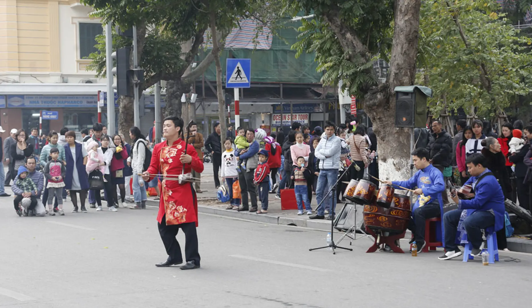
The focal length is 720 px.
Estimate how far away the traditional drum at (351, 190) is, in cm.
1029.7
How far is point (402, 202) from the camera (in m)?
10.086
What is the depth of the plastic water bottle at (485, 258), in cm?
914.8
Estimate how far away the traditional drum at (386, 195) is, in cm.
1000.8
